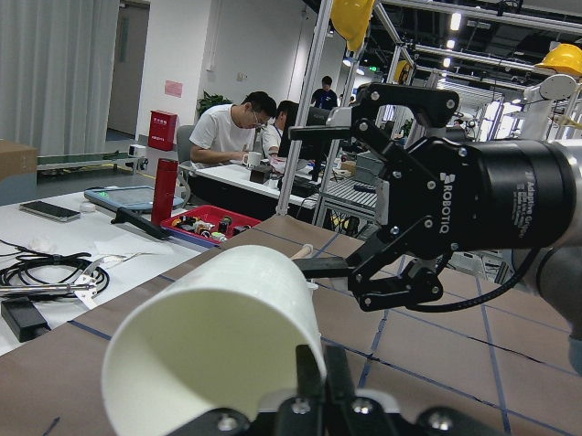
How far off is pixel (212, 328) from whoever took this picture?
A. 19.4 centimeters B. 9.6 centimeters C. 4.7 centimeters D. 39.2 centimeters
A.
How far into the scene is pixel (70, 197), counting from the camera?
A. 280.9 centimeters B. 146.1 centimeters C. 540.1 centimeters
B.
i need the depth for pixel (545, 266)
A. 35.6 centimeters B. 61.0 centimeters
A.
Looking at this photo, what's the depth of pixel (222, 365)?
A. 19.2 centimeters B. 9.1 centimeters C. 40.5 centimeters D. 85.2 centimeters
A.
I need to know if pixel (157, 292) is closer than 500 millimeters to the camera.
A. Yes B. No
B.
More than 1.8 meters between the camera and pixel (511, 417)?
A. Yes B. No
B.
